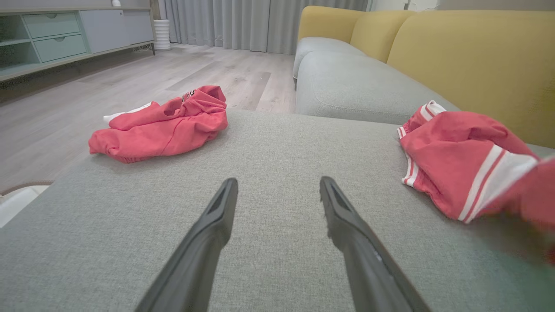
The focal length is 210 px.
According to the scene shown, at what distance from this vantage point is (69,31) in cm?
149.1

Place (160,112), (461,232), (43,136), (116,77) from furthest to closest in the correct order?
(116,77) > (43,136) > (160,112) > (461,232)

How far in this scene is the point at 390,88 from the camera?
0.761 m

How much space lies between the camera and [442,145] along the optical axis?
257 millimetres

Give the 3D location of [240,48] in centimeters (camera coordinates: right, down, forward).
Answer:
(-60.7, -195.0, 350.1)

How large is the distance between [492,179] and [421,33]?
128.2cm

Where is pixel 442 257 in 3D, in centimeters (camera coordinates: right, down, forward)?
(16.2, 9.0, 20.1)

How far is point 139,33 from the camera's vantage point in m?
2.255

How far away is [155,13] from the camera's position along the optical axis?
2681 mm

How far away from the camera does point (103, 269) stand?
0.580 feet

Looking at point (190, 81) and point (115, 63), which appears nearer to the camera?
point (190, 81)

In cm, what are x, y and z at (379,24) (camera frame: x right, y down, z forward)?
(81.3, -112.4, 164.4)

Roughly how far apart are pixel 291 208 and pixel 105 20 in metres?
2.554

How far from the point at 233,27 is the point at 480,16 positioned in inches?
132.52

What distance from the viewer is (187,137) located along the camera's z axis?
294mm

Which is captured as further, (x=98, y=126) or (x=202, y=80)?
(x=202, y=80)

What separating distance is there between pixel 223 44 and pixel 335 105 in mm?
3523

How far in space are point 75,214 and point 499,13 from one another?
4.242 ft

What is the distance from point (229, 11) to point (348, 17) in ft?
6.161

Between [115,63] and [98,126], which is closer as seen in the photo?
[98,126]

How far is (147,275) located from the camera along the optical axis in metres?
0.176

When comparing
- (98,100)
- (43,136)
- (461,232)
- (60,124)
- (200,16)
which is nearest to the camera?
(461,232)

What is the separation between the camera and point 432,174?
245 mm
